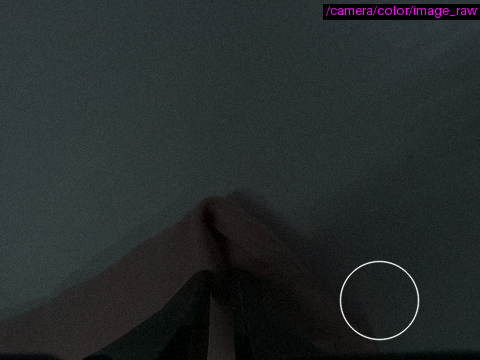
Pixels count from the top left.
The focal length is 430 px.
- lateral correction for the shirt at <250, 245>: right
